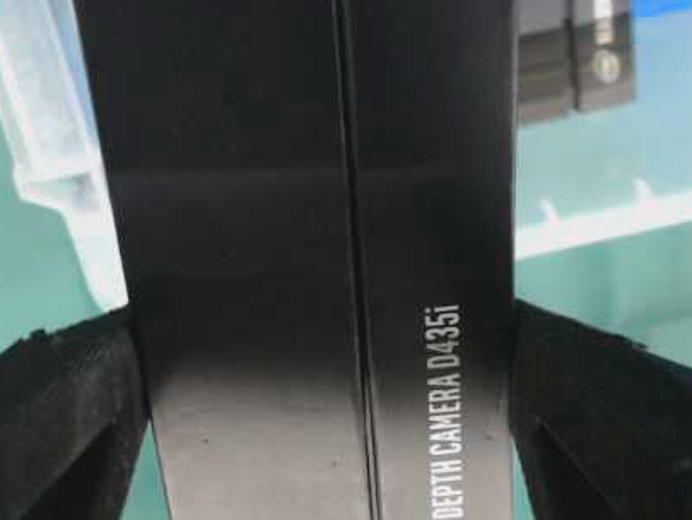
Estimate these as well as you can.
How far is pixel (241,79) to the case at pixel (26,86)? I need it in mm. Tell me briefly.

About 178 mm, straight-line.

Distance of the case at pixel (26,86) from the lens? I need it in mm. Tell me briefly.

Roughly 296 mm from the viewpoint.

What is the depth value of pixel (48,84)? I need it in mm. Tell me briefly.

297 mm or so.

Which is at less depth: pixel (650,474) or pixel (241,79)? Tell me briefly.

Pixel (650,474).

